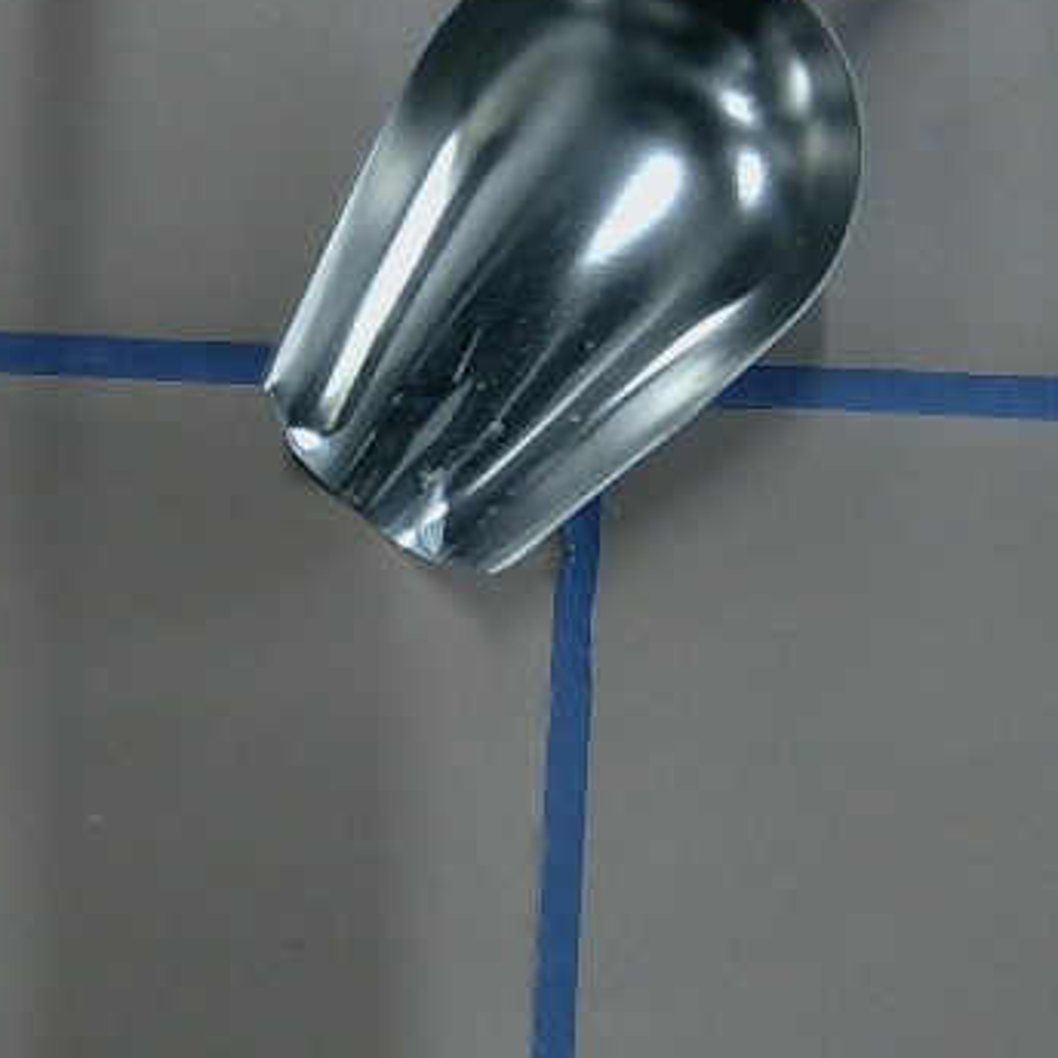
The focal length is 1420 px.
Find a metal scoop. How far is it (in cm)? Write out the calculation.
Pixel: (564, 339)
Opposite edges: (458, 0), (854, 198)
Apparent span = sqrt((854 - 458)^2 + (198 - 0)^2) = 443 px
Actual span ≈ 9.2 cm
Distance from the camera = focal length * actual span / apparent span = 1420 * 9.2 / 443 = 29.5 cm
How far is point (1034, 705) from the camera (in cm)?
33.1
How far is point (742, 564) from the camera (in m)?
0.33
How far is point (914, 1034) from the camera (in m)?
0.33
